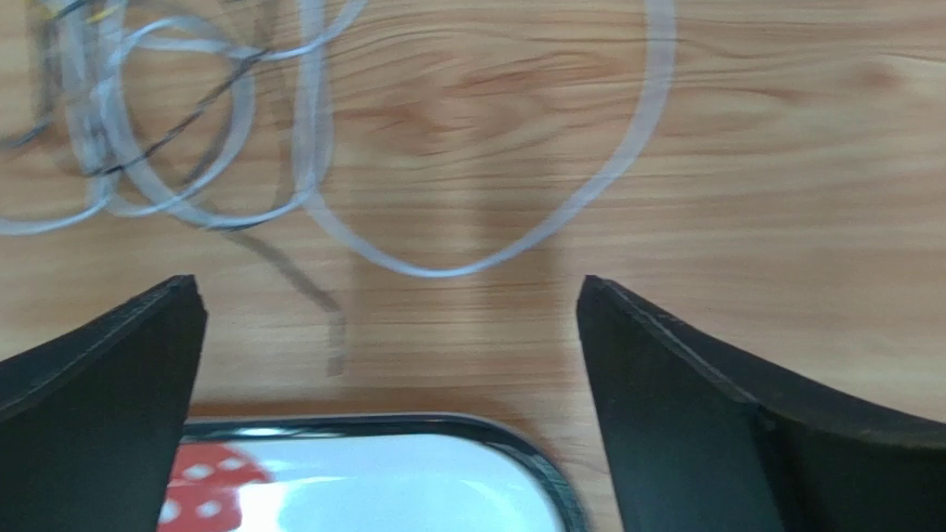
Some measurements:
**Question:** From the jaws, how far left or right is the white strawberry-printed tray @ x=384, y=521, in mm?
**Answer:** Left 2mm.

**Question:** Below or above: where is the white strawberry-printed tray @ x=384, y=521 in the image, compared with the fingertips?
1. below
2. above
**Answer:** 1. below

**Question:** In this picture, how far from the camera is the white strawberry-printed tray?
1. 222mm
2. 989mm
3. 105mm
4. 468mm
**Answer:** 1. 222mm

